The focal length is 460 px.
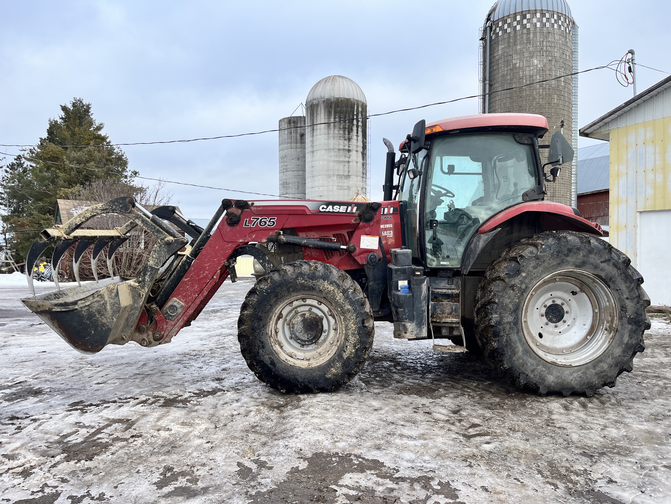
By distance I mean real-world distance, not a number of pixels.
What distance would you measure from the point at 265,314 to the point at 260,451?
1.20 metres

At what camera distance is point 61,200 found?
23.9m

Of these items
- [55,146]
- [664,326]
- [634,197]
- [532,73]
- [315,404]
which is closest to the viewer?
[315,404]

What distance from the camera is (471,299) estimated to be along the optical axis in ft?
14.0

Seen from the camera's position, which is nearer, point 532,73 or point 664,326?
point 664,326

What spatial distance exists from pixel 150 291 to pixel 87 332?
665 millimetres

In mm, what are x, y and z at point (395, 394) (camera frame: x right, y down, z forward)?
(491, 1173, 3805)

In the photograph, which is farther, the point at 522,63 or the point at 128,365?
the point at 522,63

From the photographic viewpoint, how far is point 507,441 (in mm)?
2852

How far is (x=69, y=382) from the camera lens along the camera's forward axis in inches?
169

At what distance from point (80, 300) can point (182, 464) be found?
1.69 meters

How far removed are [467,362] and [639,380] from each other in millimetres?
1556

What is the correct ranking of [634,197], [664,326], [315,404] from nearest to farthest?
1. [315,404]
2. [664,326]
3. [634,197]

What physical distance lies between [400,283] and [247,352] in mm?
1388

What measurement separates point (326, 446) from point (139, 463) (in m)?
1.06

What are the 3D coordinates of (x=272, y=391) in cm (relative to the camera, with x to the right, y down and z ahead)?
(-53, 116, 384)

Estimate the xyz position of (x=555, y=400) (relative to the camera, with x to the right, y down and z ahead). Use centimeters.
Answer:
(172, 116, 361)

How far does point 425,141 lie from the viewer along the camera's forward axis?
4.27 m

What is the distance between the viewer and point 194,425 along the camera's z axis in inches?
123

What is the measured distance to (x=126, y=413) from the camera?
3.39 meters

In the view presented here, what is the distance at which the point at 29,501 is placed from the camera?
221 cm

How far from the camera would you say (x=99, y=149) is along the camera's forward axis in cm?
3034

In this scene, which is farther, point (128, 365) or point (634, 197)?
point (634, 197)
